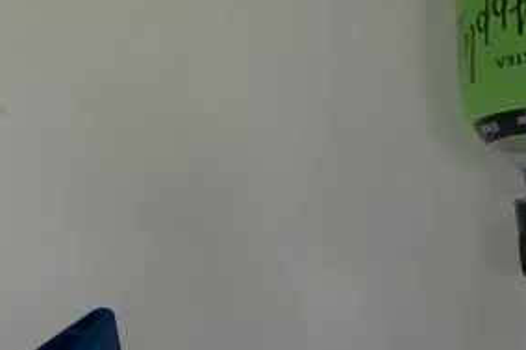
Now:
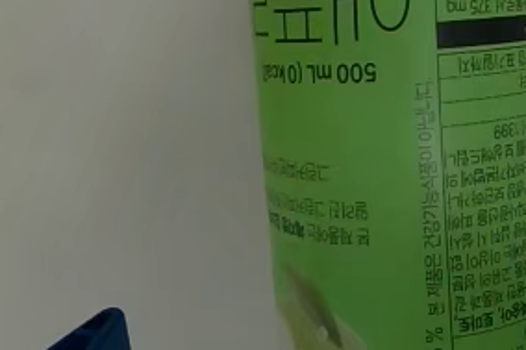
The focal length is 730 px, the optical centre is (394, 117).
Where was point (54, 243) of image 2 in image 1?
out of view
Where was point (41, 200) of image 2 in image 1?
out of view
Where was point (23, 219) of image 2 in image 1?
out of view
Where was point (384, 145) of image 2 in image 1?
out of view
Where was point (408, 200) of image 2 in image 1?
out of view
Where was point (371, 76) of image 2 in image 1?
out of view
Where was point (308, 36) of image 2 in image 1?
out of view
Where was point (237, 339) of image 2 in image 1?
out of view
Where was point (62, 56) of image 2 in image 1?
out of view
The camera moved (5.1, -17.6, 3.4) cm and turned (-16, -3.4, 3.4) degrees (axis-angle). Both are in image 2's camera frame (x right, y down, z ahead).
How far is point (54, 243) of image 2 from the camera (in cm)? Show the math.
In image 1: out of view, so can't triangulate
Estimated depth ~ 21.4 cm
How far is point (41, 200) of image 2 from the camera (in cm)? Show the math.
In image 1: out of view, so can't triangulate
Estimated depth ~ 21.4 cm
